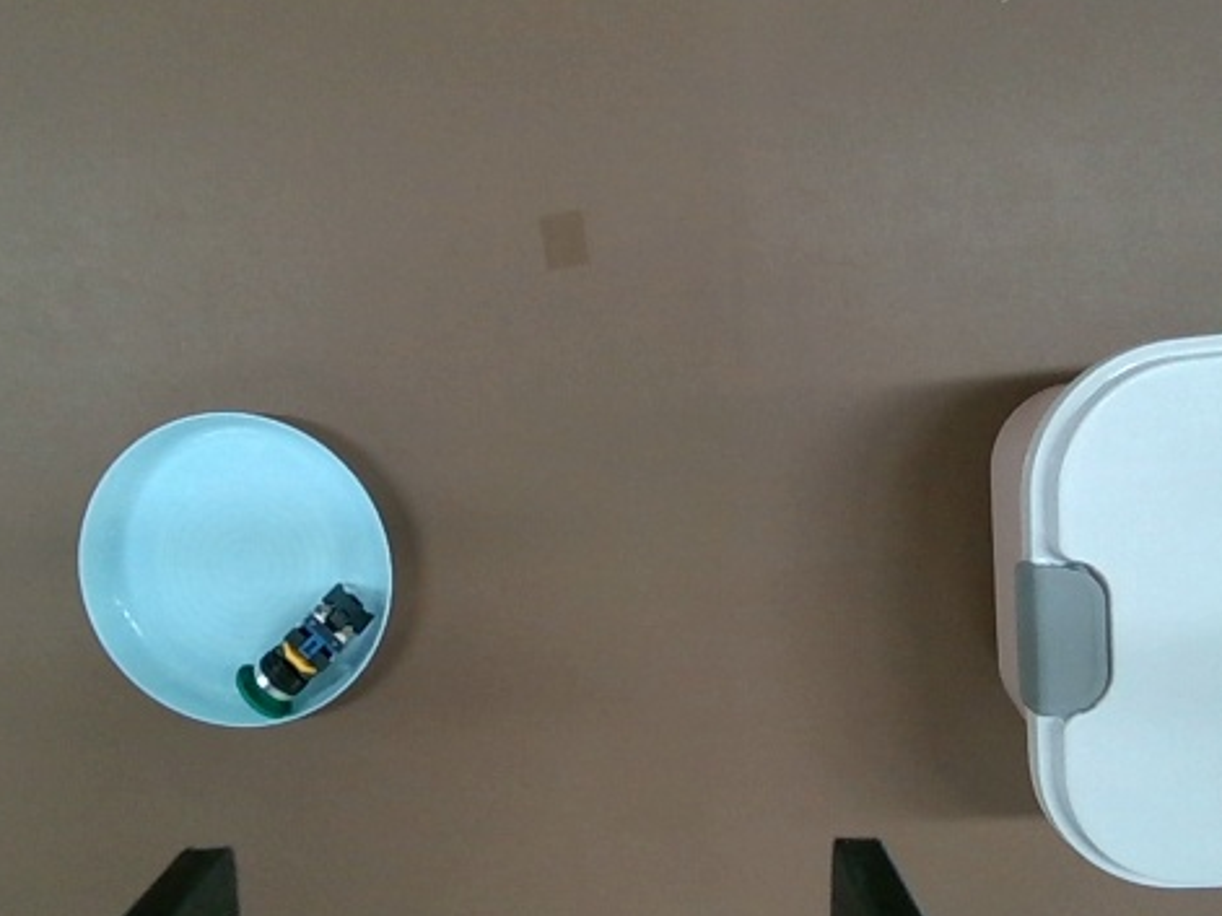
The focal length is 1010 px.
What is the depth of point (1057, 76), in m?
0.534
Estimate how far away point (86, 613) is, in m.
0.604
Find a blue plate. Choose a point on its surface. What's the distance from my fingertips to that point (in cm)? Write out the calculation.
Where the fingertips would meet: pixel (541, 861), depth ≈ 16.4 cm
Blue plate: pixel (224, 520), depth ≈ 59.0 cm
Ahead = object depth − fingertip depth = 59.0 − 16.4 = 42.6 cm
Right of the fingertips ≈ -21.3 cm
Down from the fingertips ≈ -3.9 cm
Straight-line distance = √(ahead² + right² + down²) = √(42.6² + (-21.3)² + (-3.9)²) = 47.8 cm
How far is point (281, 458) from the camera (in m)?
0.581
